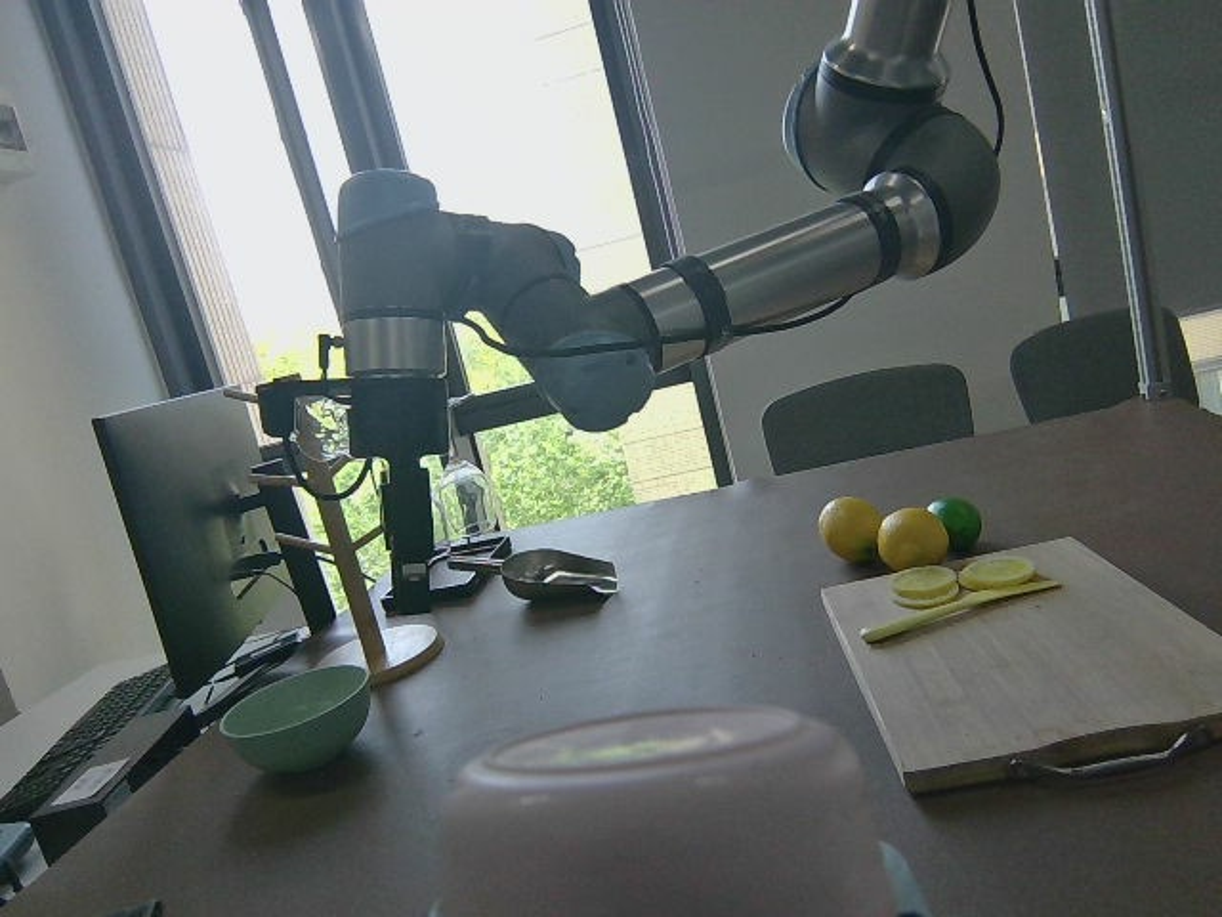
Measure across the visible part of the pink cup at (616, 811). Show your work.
Actual span ≈ 4.2 cm
Edge pixels: (445, 811), (869, 811)
Span in the image = 869 − 445 = 424 px
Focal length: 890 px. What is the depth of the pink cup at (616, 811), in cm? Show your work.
Distance from the camera = focal length × actual span ÷ span in the image = 890 × 4.2 ÷ 424 = 8.8 cm
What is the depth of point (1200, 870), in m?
0.435
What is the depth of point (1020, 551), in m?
0.846
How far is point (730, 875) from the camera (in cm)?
7.9
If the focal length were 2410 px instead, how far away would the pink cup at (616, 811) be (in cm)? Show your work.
Distance from the camera = focal length × actual span ÷ span in the image = 2410 × 4.2 ÷ 424 = 23.9 cm
